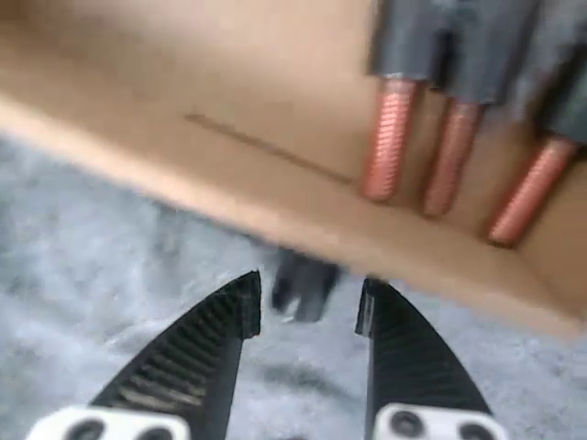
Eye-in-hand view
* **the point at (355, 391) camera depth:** 14.5 cm
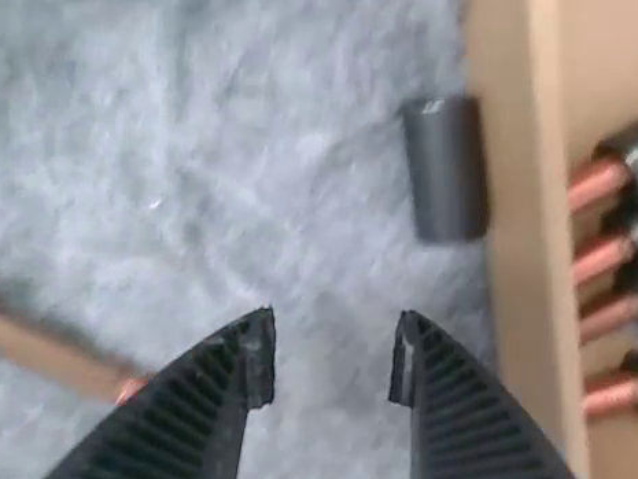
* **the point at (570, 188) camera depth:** 16.7 cm
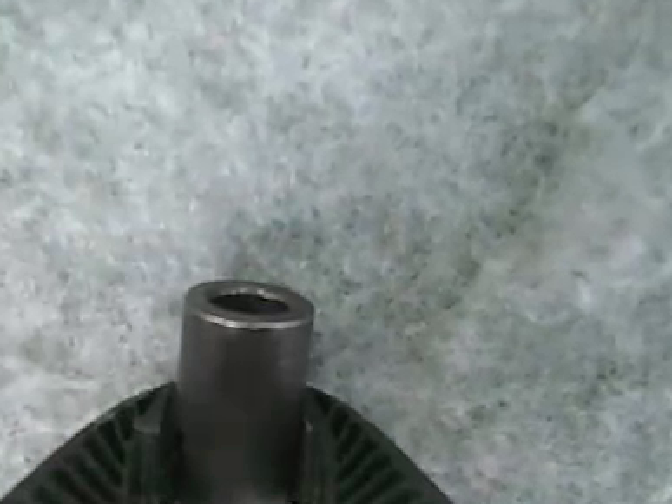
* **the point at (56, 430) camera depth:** 12.6 cm
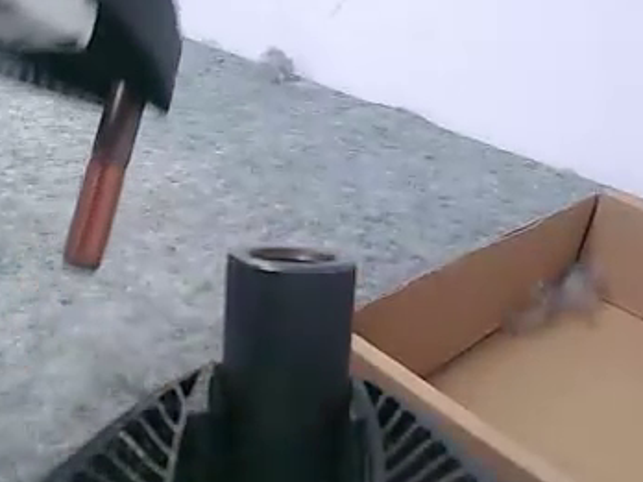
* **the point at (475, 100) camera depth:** 48.2 cm
